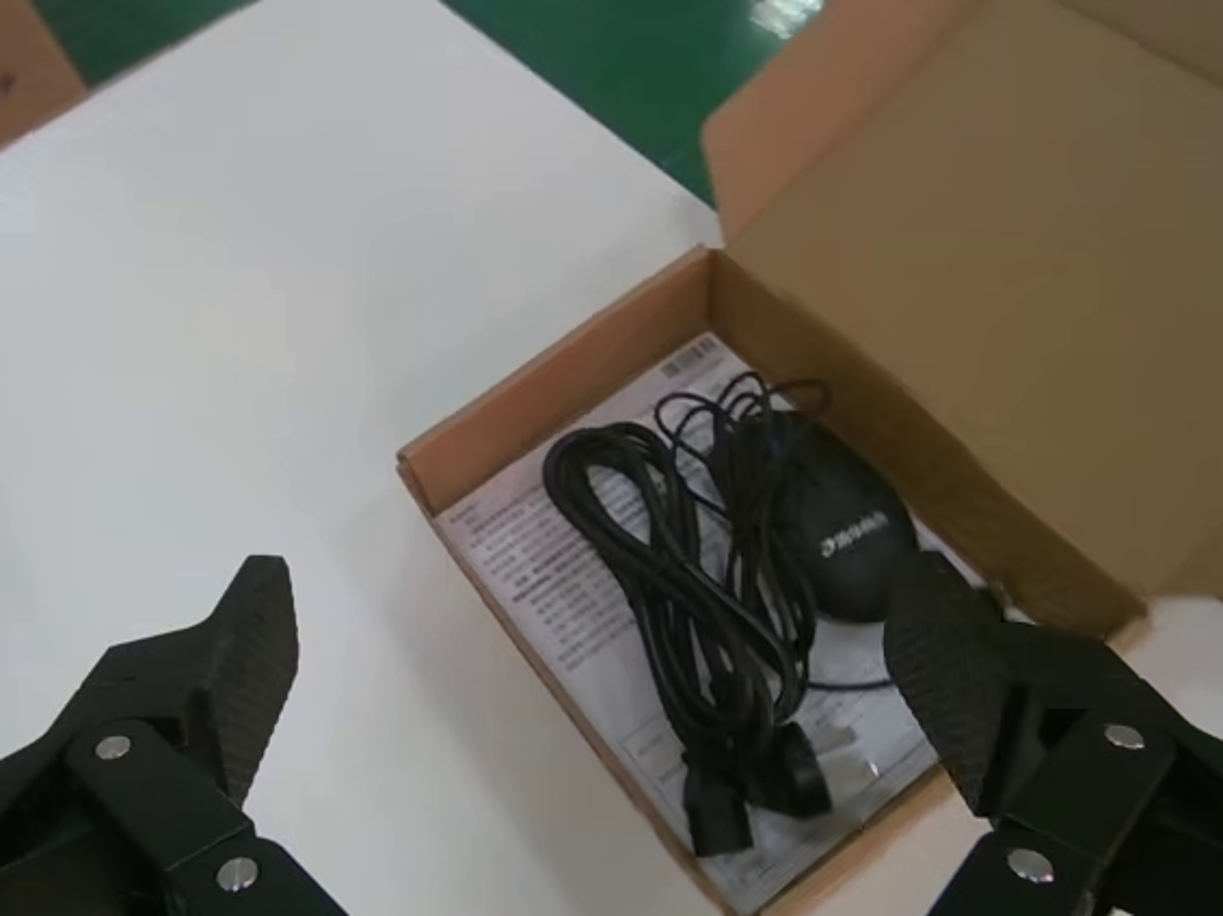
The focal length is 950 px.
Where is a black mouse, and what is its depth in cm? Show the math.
Position in the image: (841, 517)
Edges: (782, 538), (880, 478)
Apparent size = sqrt((880 - 782)^2 + (538 - 478)^2) = 115 px
Actual size: about 4.9 cm
Depth = focal length * actual size / apparent size = 950 * 4.9 / 115 = 40.5 cm
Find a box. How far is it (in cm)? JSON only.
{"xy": [1083, 206], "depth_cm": 39.6}
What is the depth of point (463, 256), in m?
0.527
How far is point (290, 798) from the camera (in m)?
0.415
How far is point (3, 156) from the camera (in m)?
0.638
